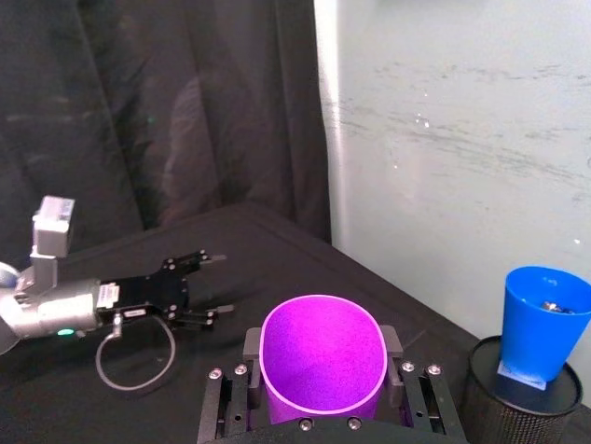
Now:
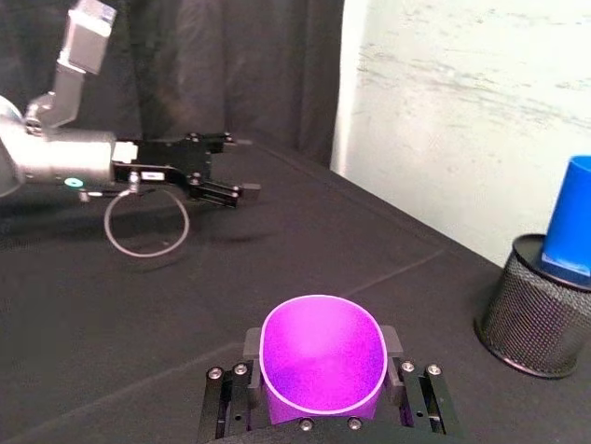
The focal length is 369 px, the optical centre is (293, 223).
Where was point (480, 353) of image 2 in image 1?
out of view
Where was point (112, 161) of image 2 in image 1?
[96, 309]
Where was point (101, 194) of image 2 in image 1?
[95, 327]
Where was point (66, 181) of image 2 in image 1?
[58, 332]
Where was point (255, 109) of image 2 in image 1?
[247, 180]
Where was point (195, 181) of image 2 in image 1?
[172, 315]
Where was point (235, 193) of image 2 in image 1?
[210, 320]
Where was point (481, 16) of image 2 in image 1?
[445, 72]
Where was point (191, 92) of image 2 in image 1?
[184, 178]
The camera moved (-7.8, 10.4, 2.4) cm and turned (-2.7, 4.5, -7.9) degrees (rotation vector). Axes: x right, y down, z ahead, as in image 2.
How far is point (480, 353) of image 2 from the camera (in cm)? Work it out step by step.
In image 1: out of view, so can't triangulate
Estimated depth ≈ 33.9 cm
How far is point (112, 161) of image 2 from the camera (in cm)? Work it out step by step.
In image 1: (96, 309)
Lens distortion: small
With the camera's turn undone = (96, 309) rotated by (2.7, -4.5, 7.9) degrees = (50, 264)
Disparity in y = 264 - 161 = 103 px
Pixels from centre = 264 - 223 = 41 px
Depth = (focal length · move down - pixels from centre · move ahead) / disparity = (369 · 10.4 - 41 · 2.4) / 103 = (3837.6 - 98.4) / 103 = 3739.2 / 103 = 36.3 cm
